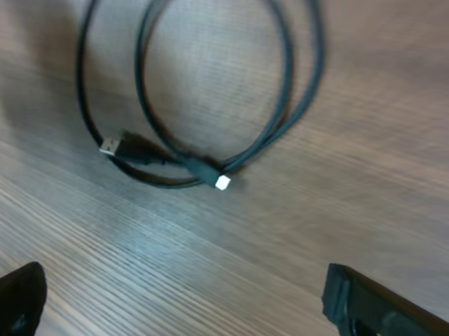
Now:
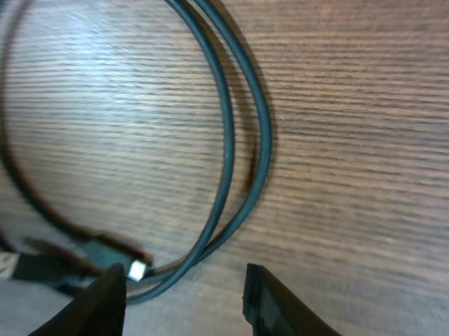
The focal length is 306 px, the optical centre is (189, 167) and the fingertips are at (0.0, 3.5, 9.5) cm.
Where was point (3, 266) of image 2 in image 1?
[109, 145]
